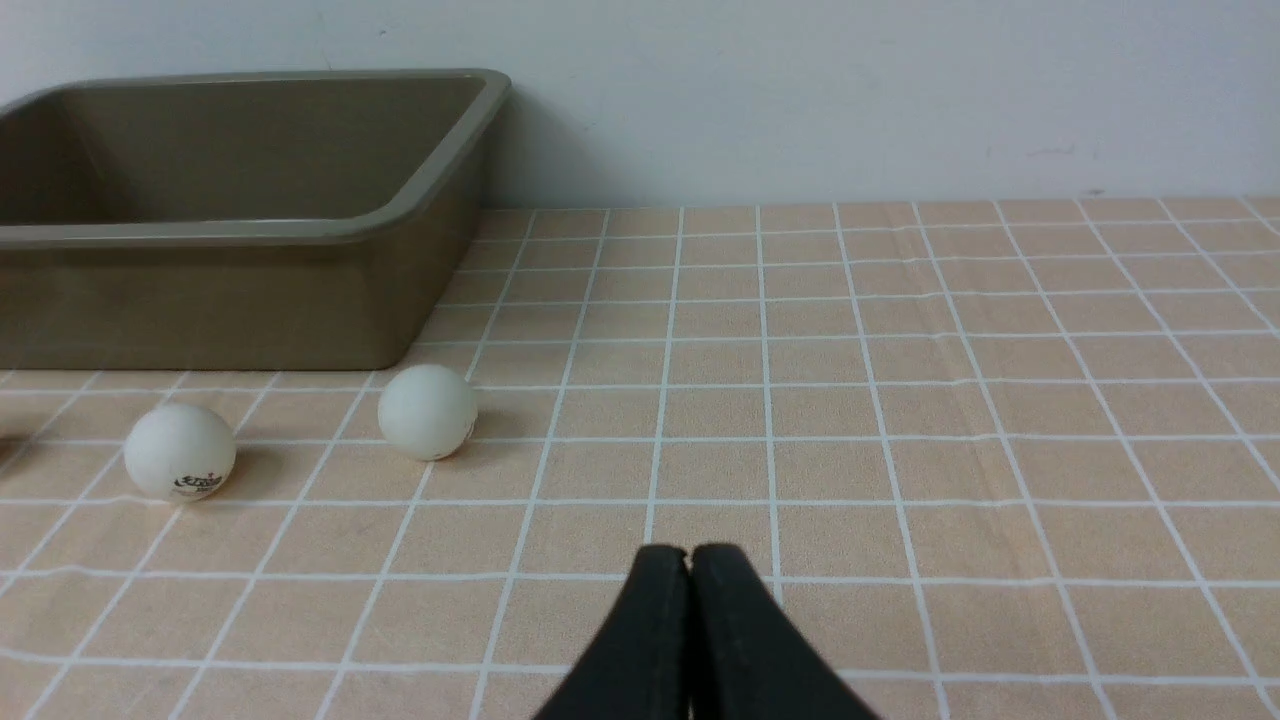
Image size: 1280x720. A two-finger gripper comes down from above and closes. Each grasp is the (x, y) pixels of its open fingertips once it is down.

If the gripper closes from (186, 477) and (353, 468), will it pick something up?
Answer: No

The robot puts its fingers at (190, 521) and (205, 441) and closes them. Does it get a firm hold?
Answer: Yes

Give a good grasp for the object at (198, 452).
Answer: [[111, 505], [266, 448]]

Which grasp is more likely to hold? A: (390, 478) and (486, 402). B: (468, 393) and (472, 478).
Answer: A

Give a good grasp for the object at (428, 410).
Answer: [[350, 470], [513, 405]]

